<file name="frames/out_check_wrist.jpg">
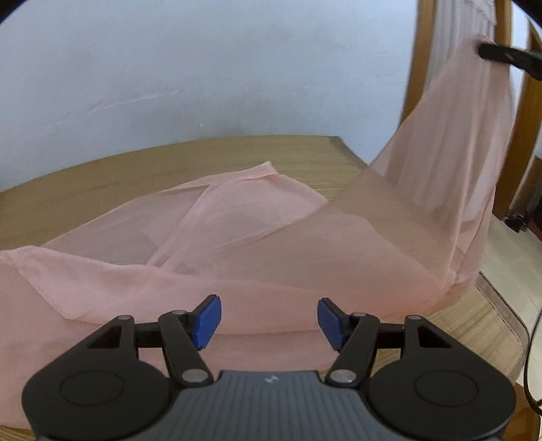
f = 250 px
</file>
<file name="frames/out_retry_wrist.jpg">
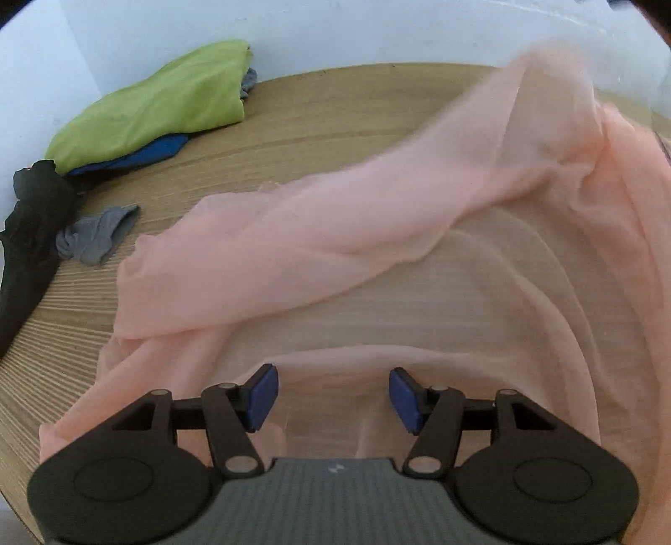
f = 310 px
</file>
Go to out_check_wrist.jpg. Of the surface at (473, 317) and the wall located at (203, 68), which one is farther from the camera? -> The wall located at (203, 68).
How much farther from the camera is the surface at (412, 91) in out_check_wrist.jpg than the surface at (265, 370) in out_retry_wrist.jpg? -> 69 centimetres.
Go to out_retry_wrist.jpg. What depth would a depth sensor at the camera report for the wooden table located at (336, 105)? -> Roughly 39 centimetres.
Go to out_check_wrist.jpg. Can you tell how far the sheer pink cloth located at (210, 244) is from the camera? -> Roughly 35 centimetres.
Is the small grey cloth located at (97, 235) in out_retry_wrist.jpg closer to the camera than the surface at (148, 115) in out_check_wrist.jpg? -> Yep.
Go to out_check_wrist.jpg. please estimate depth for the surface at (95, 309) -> Roughly 25 centimetres.
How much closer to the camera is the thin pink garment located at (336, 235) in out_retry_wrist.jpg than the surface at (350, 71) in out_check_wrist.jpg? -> 52 centimetres.
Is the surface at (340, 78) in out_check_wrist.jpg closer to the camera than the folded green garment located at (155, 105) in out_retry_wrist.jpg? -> Nope.
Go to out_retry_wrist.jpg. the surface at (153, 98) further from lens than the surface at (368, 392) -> Yep.
